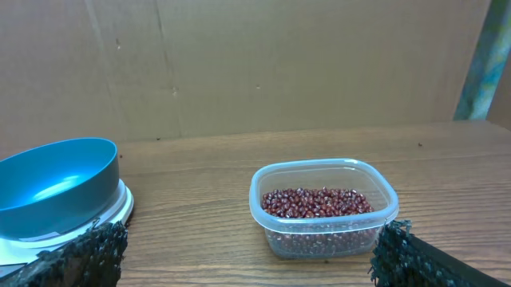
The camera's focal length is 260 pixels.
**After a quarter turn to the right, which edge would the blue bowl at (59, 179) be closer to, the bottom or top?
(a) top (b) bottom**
(a) top

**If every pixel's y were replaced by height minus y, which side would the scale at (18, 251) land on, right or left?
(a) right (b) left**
(b) left

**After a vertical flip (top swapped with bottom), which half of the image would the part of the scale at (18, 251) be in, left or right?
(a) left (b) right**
(a) left

